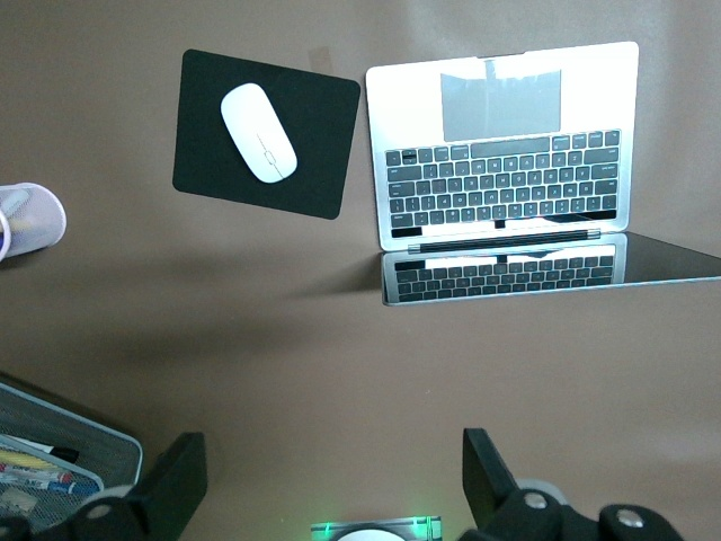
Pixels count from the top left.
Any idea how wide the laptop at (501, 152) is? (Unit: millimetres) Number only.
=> 301
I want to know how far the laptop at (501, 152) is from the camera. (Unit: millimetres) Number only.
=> 507
